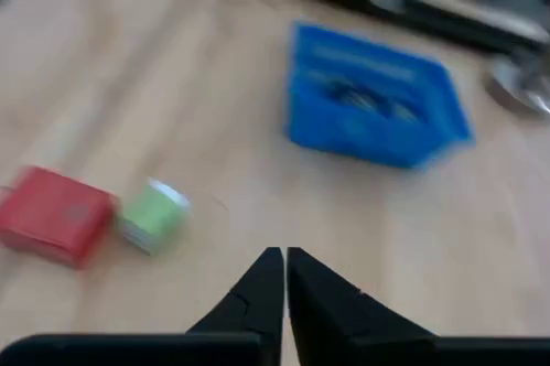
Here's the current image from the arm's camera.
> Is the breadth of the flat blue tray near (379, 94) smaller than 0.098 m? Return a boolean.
false
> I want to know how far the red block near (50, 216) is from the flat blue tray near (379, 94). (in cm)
The distance is about 31.2 cm.
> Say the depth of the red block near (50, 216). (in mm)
The camera is 202 mm from the red block near (50, 216).
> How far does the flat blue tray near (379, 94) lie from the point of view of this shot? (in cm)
Depth: 35.8 cm.
